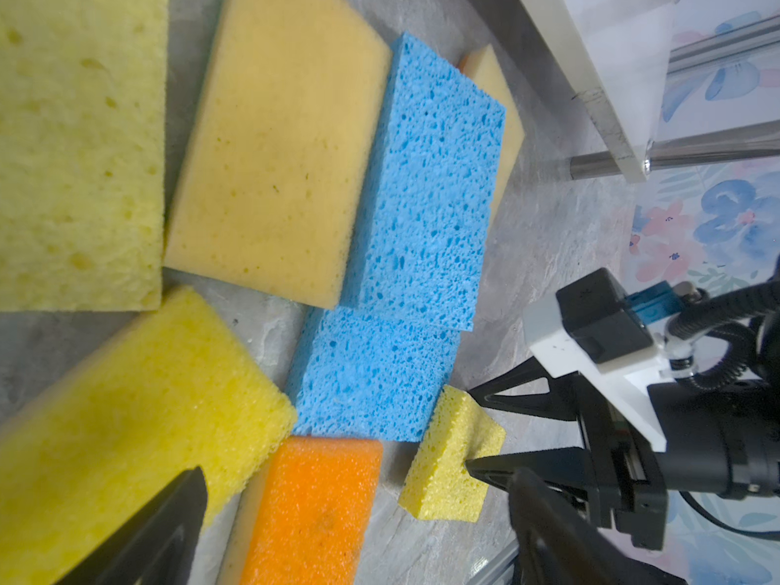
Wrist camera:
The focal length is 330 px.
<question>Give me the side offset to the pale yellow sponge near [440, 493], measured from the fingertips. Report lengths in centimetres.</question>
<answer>It's 5.7 cm right.</answer>
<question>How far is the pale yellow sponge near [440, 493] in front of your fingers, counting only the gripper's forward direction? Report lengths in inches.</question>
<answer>About 3.0 in.</answer>
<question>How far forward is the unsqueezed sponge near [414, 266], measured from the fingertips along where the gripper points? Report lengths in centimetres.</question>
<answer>8.9 cm more.</answer>
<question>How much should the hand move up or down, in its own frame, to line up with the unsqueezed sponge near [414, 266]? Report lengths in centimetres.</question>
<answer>Move 2.8 cm up.</answer>
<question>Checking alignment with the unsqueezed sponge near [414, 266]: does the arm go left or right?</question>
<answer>The answer is right.</answer>
